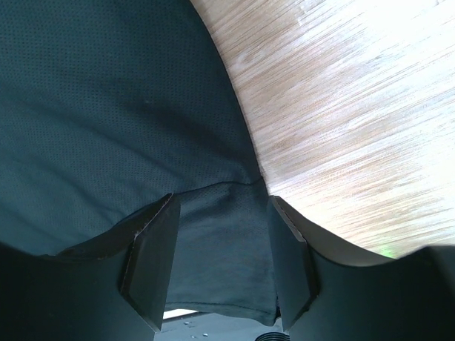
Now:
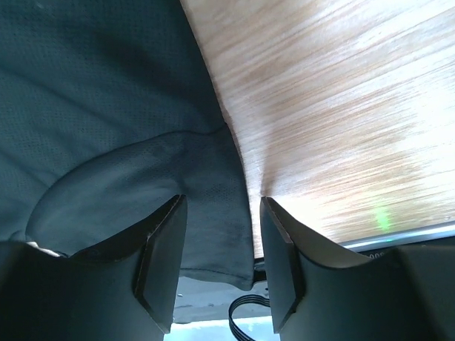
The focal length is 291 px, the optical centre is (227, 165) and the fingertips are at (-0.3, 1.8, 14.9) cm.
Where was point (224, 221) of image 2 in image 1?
[254, 257]
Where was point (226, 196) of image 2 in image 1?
[258, 235]
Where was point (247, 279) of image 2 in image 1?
[270, 313]
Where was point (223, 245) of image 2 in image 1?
[251, 279]
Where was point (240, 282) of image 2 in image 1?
[264, 316]
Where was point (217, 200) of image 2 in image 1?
[250, 238]
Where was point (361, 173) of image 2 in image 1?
[362, 216]
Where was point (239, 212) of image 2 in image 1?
[266, 249]
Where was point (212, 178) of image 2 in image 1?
[249, 219]
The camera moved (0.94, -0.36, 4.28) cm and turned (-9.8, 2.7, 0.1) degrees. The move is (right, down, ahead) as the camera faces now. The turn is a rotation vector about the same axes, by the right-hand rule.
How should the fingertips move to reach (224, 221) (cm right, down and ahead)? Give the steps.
Same point in image 1: (254, 257)
Lens distortion: small
Without the rotation = (254, 257) rotated by (9.8, -2.7, -0.1) degrees = (240, 204)
Shift in y = 204 - 221 = -17 px
Pixels from centre = 204 - 165 = 39 px
Depth = (focal length * move down - pixels from centre * move ahead) / shift = (291 * (-0.36) - 39 * 4.28) / (-17) = (-104.76 - 166.92) / (-17) = -271.68 / (-17) = 16.0 cm
Right of the camera = (x - centre x) * depth / focal length = (224 - 227) * 16.0 / 291 = -0.2 cm
Down from the camera = (y - centre y) * depth / focal length = (221 - 165) * 16.0 / 291 = 3.1 cm
From the fingertips = (right, down, depth) - fingertips = (-0.2, 3.1, 16.0) - (-0.3, 1.8, 14.9) = (0.1, 1.3, 1.1) cm
Between the fingers? maybe
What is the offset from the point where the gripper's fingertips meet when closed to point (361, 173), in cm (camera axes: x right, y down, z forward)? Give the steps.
Same point in image 1: (362, 216)
Lens distortion: small
Without the rotation = (362, 216) rotated by (9.8, -2.7, -0.1) degrees = (344, 165)
Shift in x = 344 - 361 = -17 px
Pixels from centre = 344 - 227 = 117 px
Depth = (focal length * move right - pixels from centre * move ahead) / shift = (291 * 0.94 - 117 * 4.28) / (-17) = (273.54 - 500.76) / (-17) = -227.22 / (-17) = 13.4 cm
Right of the camera = (x - centre x) * depth / focal length = (361 - 227) * 13.4 / 291 = 6.2 cm
Down from the camera = (y - centre y) * depth / focal length = (173 - 165) * 13.4 / 291 = 0.4 cm
From the fingertips = (right, down, depth) - fingertips = (6.2, 0.4, 13.4) - (-0.3, 1.8, 14.9) = (6.5, -1.4, -1.5) cm
Between the fingers? no
